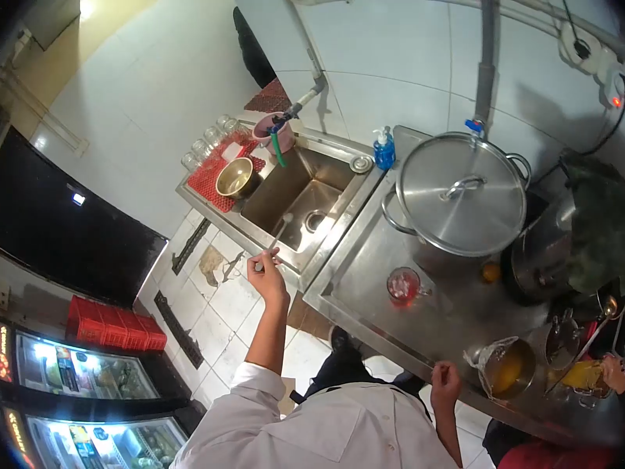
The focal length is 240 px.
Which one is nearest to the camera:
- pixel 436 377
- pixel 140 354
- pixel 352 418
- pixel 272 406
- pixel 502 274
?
pixel 352 418

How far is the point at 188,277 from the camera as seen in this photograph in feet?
6.63

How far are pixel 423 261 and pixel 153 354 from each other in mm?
2283

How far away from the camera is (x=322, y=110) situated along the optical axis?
857 mm

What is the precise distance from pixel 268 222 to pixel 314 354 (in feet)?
2.92

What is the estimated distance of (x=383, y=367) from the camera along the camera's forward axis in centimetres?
138.5

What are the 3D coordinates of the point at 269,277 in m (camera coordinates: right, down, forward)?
(-0.089, 0.089, 0.491)

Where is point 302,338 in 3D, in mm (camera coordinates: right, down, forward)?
(-68, 680, 1472)

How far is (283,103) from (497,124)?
1160mm

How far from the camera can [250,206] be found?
103.6 cm

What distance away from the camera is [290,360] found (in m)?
1.44

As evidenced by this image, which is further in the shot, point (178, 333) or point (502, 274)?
point (178, 333)

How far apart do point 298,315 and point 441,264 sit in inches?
44.17

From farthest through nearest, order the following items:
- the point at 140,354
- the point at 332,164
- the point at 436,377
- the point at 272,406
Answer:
the point at 140,354
the point at 332,164
the point at 436,377
the point at 272,406

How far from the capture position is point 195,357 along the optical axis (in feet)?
5.50

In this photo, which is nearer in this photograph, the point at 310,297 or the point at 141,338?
the point at 310,297

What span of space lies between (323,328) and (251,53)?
2184mm

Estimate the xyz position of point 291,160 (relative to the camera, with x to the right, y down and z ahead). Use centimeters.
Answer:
(-10.2, -35.0, 110.4)

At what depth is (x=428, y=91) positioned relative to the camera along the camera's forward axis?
1.610 feet

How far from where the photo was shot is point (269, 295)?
476 millimetres

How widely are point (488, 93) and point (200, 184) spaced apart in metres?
1.23

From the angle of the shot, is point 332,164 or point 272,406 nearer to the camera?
point 272,406

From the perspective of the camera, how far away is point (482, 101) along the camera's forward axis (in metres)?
0.31
